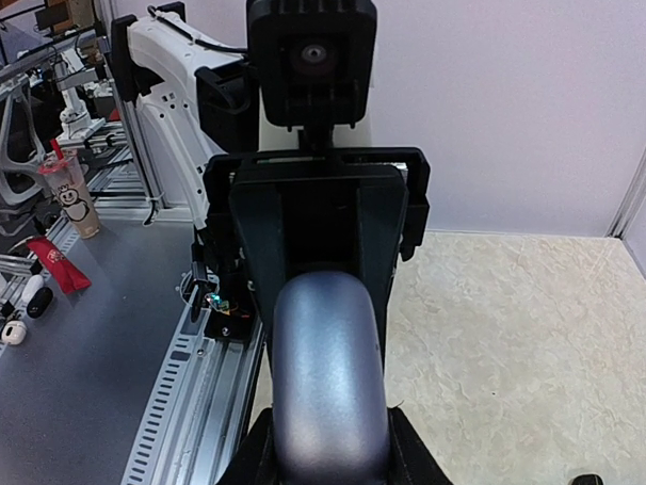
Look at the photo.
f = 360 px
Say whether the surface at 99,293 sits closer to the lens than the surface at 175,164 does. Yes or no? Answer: no
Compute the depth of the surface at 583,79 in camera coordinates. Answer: 46.4 centimeters
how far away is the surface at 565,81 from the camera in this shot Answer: 47.5 centimeters
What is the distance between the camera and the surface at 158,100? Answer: 38.9 centimeters
